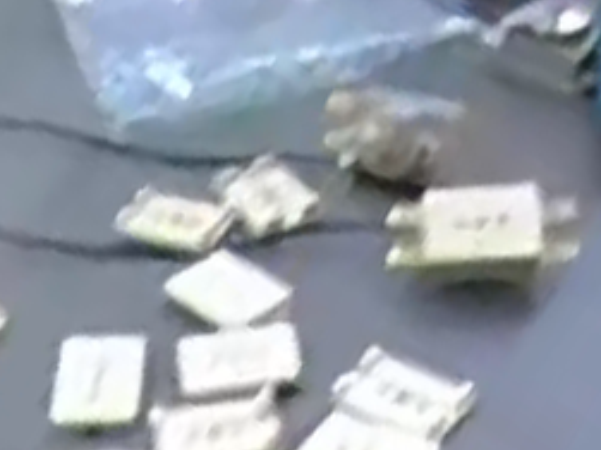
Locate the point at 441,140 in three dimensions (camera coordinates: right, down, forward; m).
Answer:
(0.049, -0.030, 0.636)

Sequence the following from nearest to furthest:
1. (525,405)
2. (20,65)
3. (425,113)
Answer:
(525,405)
(425,113)
(20,65)

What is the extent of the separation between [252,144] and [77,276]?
93 millimetres

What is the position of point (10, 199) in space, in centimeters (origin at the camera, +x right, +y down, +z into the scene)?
(-10.3, -0.9, 64.1)

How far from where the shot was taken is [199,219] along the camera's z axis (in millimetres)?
630

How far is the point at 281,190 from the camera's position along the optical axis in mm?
635

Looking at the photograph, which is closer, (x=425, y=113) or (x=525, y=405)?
(x=525, y=405)

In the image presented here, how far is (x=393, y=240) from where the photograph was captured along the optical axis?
1.951ft

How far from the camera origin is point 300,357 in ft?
1.854

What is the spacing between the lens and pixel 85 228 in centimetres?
63.1

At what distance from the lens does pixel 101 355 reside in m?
0.568

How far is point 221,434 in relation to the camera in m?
0.544

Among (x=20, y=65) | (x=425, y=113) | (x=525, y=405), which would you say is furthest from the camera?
(x=20, y=65)

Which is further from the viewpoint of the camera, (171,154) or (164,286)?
(171,154)

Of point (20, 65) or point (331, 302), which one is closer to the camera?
point (331, 302)

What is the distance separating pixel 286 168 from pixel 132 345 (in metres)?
0.108

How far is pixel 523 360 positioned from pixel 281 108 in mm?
155

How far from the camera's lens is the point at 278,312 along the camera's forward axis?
584 mm

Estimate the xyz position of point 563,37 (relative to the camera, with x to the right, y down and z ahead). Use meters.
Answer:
(0.098, -0.070, 0.680)

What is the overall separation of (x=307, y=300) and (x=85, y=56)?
176mm

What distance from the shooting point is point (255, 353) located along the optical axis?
56.8 centimetres

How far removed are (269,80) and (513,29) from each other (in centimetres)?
9.5

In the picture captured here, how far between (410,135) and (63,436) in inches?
6.70
